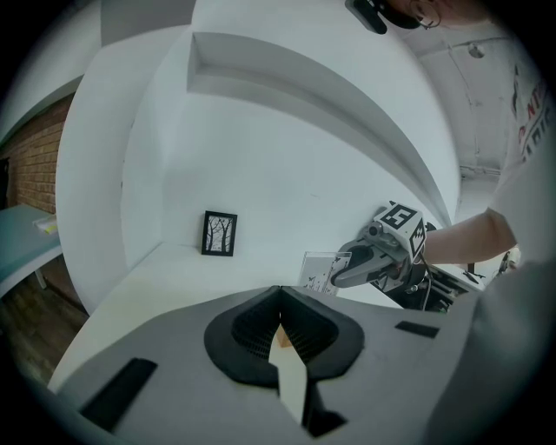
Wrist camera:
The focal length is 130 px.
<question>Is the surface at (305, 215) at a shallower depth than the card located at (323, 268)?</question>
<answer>no</answer>
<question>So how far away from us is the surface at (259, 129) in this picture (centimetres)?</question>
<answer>about 41.3 cm</answer>
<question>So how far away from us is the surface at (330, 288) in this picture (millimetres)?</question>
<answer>about 199 mm</answer>
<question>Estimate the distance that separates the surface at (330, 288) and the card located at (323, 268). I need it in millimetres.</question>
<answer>about 49 mm</answer>
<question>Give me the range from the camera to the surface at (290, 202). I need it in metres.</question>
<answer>about 0.517 m</answer>
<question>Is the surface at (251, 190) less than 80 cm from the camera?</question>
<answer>yes</answer>
